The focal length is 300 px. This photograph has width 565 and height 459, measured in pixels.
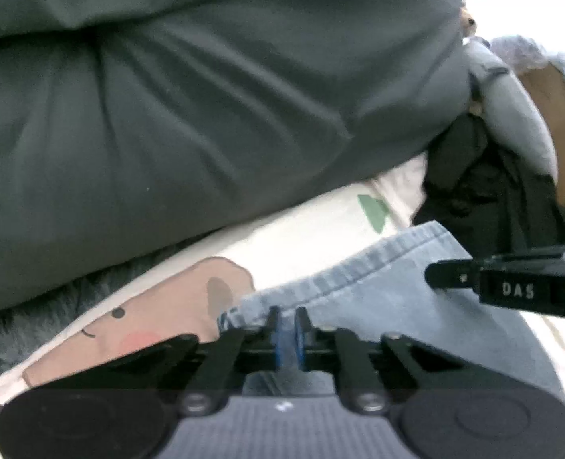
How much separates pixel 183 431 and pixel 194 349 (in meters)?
0.04

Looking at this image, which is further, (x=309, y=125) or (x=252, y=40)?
(x=309, y=125)

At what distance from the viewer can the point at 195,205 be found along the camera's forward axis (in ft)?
0.75

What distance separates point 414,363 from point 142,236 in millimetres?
199

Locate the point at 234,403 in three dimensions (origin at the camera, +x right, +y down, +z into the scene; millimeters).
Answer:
(-11, 38, 57)

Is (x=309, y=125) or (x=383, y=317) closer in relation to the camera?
(x=383, y=317)

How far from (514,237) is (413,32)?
0.898ft

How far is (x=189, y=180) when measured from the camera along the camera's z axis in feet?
0.70

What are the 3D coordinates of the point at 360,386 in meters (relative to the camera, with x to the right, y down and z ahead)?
(0.018, 0.037, 0.062)

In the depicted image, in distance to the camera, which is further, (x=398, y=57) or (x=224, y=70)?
(x=398, y=57)

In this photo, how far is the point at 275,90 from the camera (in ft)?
0.69

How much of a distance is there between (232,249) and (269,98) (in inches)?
5.11

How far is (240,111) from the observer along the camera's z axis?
0.21m

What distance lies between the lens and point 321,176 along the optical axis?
297mm

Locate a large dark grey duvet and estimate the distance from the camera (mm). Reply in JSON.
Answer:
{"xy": [207, 95], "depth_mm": 191}

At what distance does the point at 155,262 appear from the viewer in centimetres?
22.8

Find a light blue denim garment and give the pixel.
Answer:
[371, 287]

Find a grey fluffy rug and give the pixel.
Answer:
[11, 335]

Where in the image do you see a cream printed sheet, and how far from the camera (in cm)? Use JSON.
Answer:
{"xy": [299, 239], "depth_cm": 28.2}

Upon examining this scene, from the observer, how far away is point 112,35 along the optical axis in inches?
5.75

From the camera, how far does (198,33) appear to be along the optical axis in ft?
0.54
